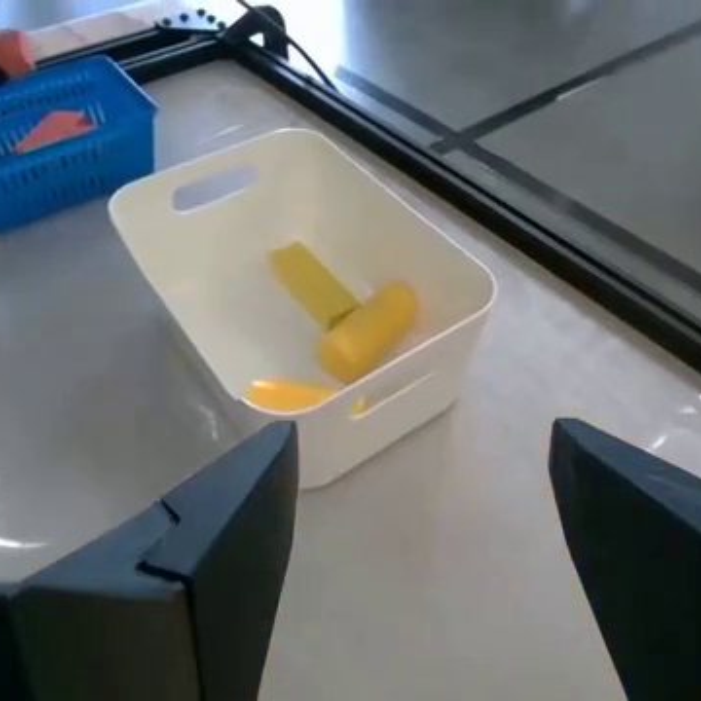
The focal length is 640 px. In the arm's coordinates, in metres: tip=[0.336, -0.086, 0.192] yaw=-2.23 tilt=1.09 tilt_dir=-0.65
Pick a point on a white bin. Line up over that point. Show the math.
White bin: pixel (298, 195)
Where the gripper would land: below the picture
Error right in the picture ≈ -0.066 m
Error up in the picture ≈ 0.294 m
Picture right, in the arm's axes = (cos(yaw), sin(yaw)) = (cos(-2.23), sin(-2.23)) = (-0.612, -0.790)
Picture up, in the arm's axes = (-sin(yaw), cos(yaw)) = (0.790, -0.612)
Move = error right · picture right + error up · picture up = -0.066 · (-0.612, -0.790) + 0.294 · (0.790, -0.612) = (0.273, -0.128) m
New position = tip + move = (0.336, -0.086) + (0.273, -0.128) = (0.609, -0.214) m
Length of the move = √(0.273² + (-0.128)²) = 0.302 m
Lined up before moving (within 0.02 m)? 0.302 ≥ 0.02, so no
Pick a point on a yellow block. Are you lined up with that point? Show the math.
Yellow block: pixel (326, 298)
Where the gripper would land: below the picture
Error right in the picture ≈ -0.047 m
Error up in the picture ≈ 0.227 m
Picture right, in the arm's axes = (cos(yaw), sin(yaw)) = (cos(-2.23), sin(-2.23)) = (-0.612, -0.790)
Picture up, in the arm's axes = (-sin(yaw), cos(yaw)) = (0.790, -0.612)
Move = error right · picture right + error up · picture up = -0.047 · (-0.612, -0.790) + 0.227 · (0.790, -0.612) = (0.208, -0.102) m
New position = tip + move = (0.336, -0.086) + (0.208, -0.102) = (0.544, -0.188) m
Length of the move = √(0.208² + (-0.102)²) = 0.232 m
Lined up (within 0.02 m)? 0.232 ≥ 0.02, so no
